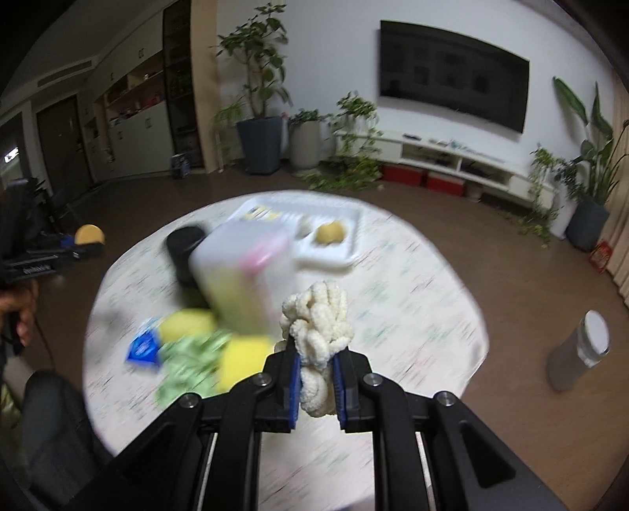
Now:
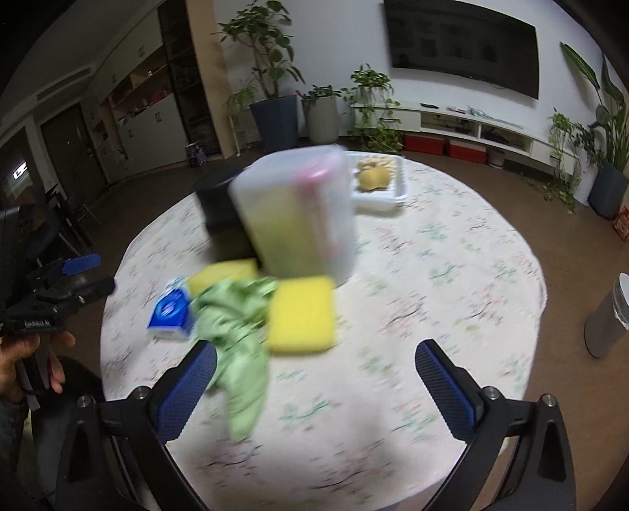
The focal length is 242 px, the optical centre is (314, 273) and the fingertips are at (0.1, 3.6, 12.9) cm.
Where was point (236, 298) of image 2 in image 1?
[194, 352]
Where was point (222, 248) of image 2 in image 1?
[189, 294]
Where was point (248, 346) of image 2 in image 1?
[203, 389]
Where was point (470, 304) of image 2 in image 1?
[397, 363]
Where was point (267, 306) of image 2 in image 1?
[218, 358]
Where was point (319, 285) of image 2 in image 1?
[258, 347]
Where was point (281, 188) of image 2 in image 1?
[230, 267]
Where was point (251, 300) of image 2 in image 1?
[205, 354]
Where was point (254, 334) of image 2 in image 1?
[209, 378]
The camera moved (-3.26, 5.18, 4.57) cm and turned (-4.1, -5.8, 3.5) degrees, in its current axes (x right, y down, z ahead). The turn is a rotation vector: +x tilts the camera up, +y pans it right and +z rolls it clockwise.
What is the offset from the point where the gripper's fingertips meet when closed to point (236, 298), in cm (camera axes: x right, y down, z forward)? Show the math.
Match in image 1: (194, 352)
Lens distortion: too large to triangulate
Depth ≈ 19.5 cm
Right of the camera ≈ -6.6 cm
Down from the camera ≈ 2.1 cm
Offset = (right, down, depth) - fingertips = (-6.6, 2.1, 19.5) - (0.1, 3.6, 12.9) = (-6.7, -1.5, 6.6) cm
Between the fingers? no
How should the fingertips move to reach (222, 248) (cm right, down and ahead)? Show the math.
Match in image 1: (189, 294)
Lens distortion: too large to triangulate
Depth ≈ 26.4 cm
Right of the camera ≈ -10.7 cm
Down from the camera ≈ -2.8 cm
Offset = (right, down, depth) - fingertips = (-10.7, -2.8, 26.4) - (0.1, 3.6, 12.9) = (-10.8, -6.4, 13.5) cm
Between the fingers? no
